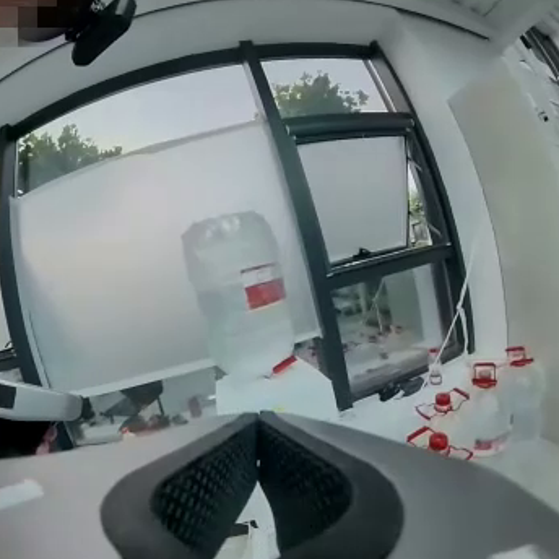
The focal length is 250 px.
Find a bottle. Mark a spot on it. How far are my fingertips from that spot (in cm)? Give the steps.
Where the fingertips would meet: at (240, 407), depth ≈ 10.7 cm
Bottle: at (234, 291), depth ≈ 58.5 cm
Forward = object depth - fingertip depth = 58.5 - 10.7 = 47.8 cm
Right of the fingertips ≈ -4.4 cm
Down from the fingertips ≈ -5.3 cm
Total distance = √(forward² + right² + down²) = √(47.8² + (-4.4)² + (-5.3)²) = 48.3 cm
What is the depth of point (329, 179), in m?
1.309
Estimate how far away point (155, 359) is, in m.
1.168
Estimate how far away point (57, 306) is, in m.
1.139
